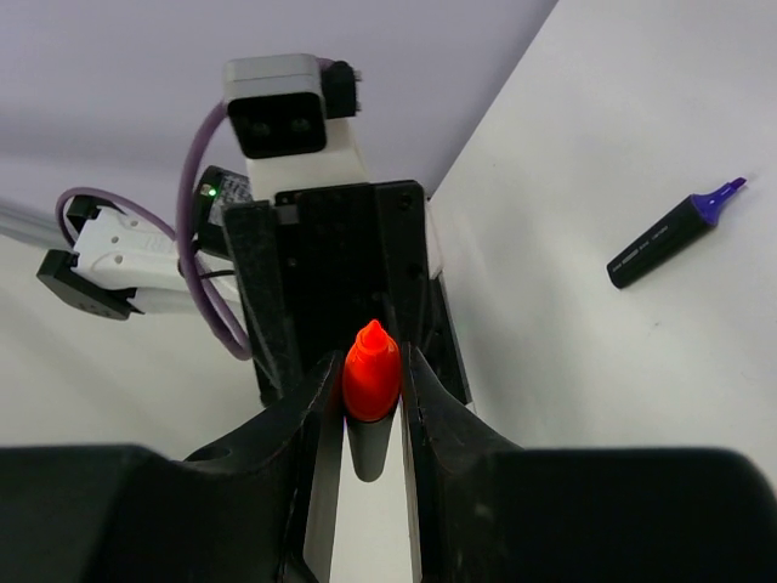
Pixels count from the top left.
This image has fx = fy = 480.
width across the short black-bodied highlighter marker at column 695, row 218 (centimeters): 2.3
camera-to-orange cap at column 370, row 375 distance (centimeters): 11.5
